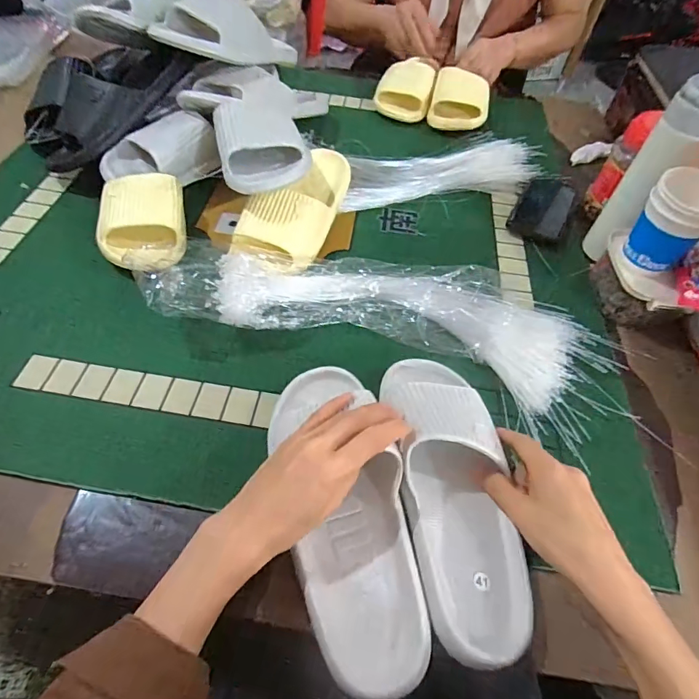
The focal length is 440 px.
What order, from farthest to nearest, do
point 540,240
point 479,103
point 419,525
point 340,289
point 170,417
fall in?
point 479,103 > point 540,240 > point 340,289 > point 170,417 > point 419,525

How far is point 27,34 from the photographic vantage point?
0.95 metres

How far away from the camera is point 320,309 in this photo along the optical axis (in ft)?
1.66

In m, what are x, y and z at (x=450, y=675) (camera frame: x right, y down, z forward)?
(0.104, 0.339, 0.474)

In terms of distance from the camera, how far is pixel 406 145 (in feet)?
2.57

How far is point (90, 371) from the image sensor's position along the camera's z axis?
0.46 metres

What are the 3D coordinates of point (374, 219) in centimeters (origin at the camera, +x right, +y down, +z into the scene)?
(3.6, -19.0, 64.5)

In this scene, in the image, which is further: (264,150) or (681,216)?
(264,150)

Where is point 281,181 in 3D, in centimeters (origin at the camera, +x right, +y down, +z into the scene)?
(-8.8, -21.5, 56.0)

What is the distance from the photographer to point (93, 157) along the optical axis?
0.60 metres

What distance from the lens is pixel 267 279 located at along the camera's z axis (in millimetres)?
484

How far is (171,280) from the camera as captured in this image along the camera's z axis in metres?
0.47

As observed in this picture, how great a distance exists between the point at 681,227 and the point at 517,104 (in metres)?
0.51

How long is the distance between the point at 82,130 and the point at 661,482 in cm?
79.6

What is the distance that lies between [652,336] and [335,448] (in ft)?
1.43

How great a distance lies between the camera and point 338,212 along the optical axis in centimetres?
63.2

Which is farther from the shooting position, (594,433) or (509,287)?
(509,287)

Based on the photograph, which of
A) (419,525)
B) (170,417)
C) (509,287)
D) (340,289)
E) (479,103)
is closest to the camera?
(419,525)

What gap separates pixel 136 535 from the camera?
377mm

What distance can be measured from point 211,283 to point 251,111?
275 millimetres

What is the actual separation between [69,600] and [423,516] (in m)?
0.41

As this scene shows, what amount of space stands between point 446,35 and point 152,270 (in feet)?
2.87

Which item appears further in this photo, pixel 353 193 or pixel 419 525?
pixel 353 193
